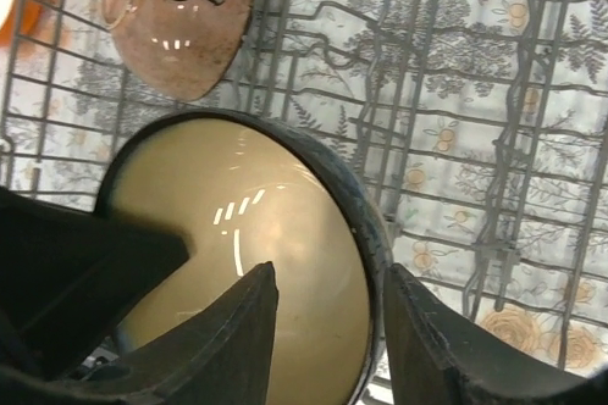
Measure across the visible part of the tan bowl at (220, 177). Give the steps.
Actual span ≈ 11.8 cm
Opposite edges: (112, 164), (375, 358)
Apparent span = √((375 − 112)² + (358 − 164)²) = 327 px
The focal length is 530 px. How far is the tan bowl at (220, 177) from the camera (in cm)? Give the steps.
Distance = focal length × actual span / apparent span = 530 × 11.8 / 327 = 19.1 cm
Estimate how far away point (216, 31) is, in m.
0.34
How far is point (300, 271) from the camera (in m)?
0.22
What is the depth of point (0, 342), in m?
0.16
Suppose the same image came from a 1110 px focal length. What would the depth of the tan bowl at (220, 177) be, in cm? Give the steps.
Distance = focal length × actual span / apparent span = 1110 × 11.8 / 327 = 40.1 cm
